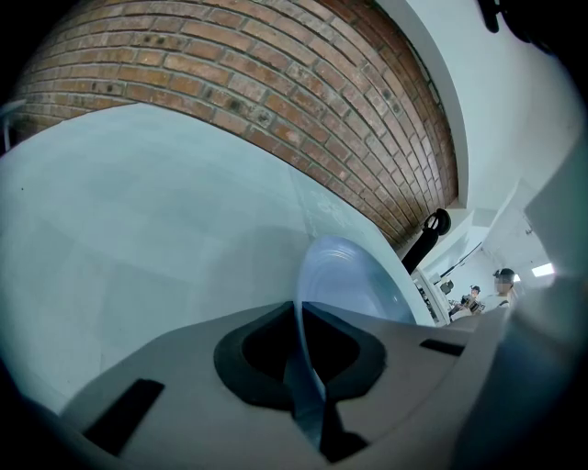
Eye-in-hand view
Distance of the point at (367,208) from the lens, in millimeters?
700 mm
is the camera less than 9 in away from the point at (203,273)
Yes
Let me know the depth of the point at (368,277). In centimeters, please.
21.3 cm
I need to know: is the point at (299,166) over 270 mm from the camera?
Yes
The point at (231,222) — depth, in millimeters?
147 mm
